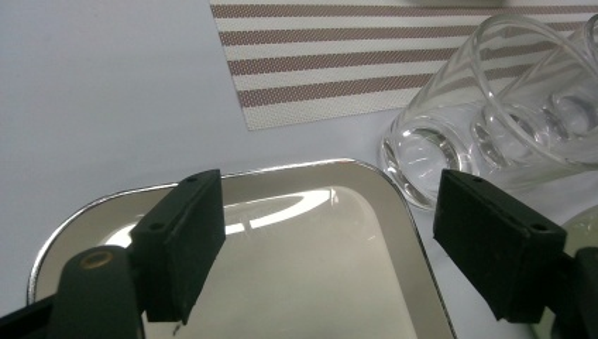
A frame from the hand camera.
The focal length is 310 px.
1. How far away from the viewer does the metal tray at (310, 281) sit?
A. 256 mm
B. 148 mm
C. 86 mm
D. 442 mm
B.
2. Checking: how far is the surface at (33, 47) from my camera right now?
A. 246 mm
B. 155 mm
B.
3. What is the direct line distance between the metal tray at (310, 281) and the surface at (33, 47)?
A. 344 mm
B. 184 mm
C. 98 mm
B.
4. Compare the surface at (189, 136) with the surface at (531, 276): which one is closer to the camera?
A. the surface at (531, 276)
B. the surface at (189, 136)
A.
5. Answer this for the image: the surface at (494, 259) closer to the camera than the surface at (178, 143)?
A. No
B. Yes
B.
